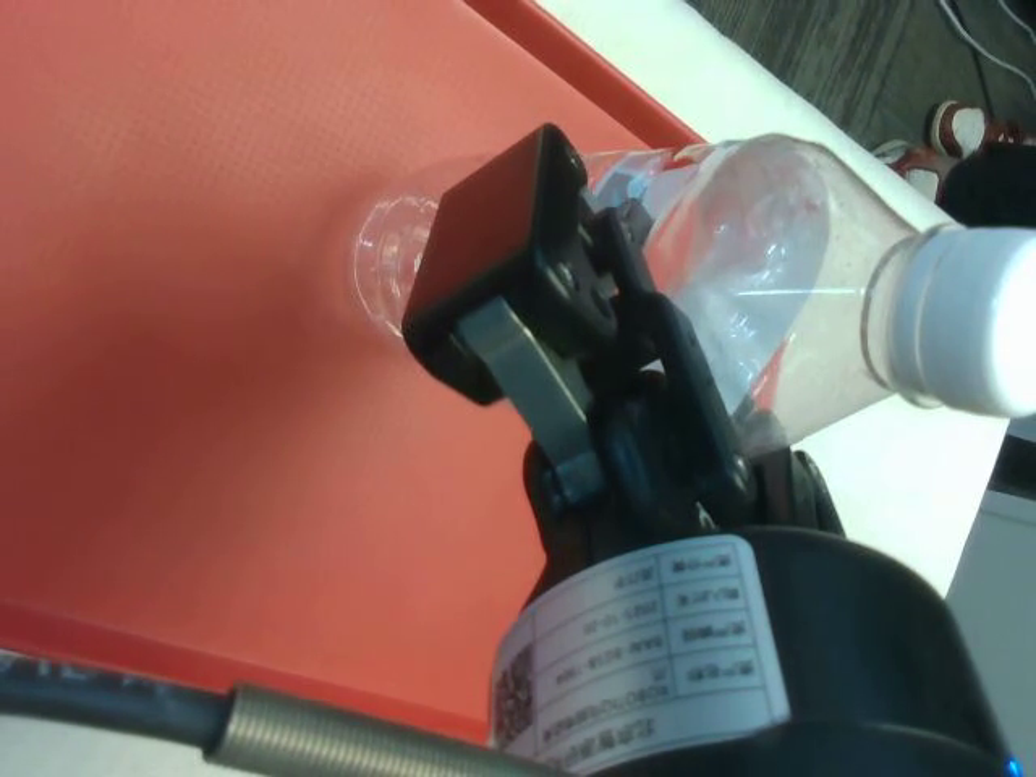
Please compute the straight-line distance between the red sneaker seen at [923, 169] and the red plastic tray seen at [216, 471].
142.7 centimeters
